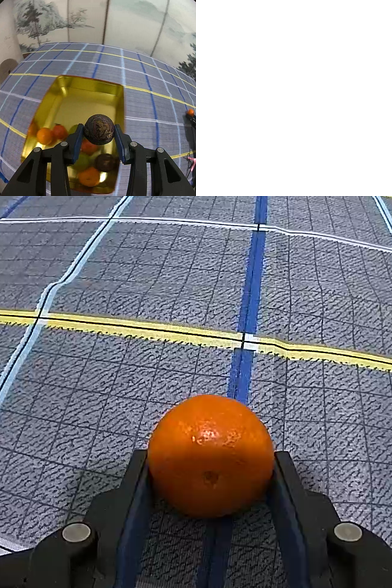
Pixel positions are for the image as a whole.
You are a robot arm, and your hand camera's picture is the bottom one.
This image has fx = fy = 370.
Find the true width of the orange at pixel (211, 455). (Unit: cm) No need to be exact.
about 4 centimetres
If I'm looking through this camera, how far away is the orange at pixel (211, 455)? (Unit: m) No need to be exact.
about 0.10 metres
